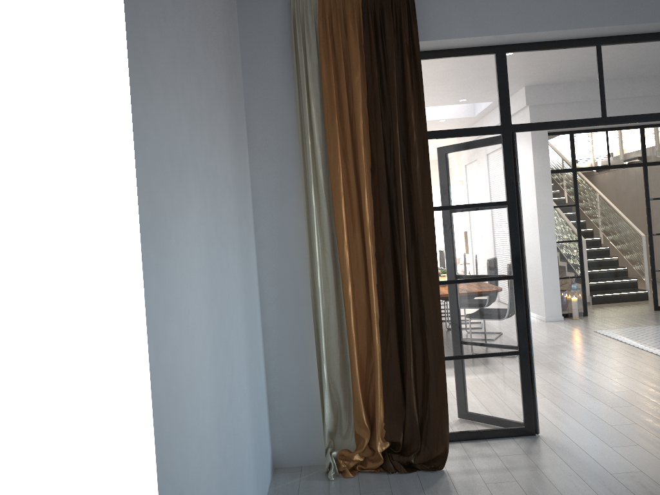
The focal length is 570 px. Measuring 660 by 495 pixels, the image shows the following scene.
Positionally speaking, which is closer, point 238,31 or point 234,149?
point 234,149

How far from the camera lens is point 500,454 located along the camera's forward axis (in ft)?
12.1

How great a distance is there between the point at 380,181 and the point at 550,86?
1.42 meters

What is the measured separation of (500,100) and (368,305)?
169cm

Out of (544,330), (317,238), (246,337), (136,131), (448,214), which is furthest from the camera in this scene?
(544,330)

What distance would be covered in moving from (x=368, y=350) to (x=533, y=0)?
2508 millimetres

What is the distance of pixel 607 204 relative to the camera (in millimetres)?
10433

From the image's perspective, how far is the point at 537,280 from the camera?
8307mm

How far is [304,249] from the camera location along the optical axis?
3731mm

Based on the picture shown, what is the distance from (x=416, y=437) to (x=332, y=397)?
1.89 ft

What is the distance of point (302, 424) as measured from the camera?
12.2 ft

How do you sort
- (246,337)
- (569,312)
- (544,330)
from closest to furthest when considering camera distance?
(246,337) → (544,330) → (569,312)

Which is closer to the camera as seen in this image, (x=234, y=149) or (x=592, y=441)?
(x=234, y=149)

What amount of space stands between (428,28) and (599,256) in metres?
8.14

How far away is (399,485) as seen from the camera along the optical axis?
3.34m

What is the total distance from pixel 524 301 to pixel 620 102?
5.02 feet

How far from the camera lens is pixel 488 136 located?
3.94 meters

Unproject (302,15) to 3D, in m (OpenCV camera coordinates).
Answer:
(-0.18, -1.41, 3.71)

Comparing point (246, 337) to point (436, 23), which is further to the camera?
point (436, 23)

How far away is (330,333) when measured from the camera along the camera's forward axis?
3654mm

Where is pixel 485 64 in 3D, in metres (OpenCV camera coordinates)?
(1.07, -1.16, 3.95)

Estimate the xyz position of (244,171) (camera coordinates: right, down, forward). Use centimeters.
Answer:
(-52, -38, 349)

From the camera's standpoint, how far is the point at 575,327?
7.57 m
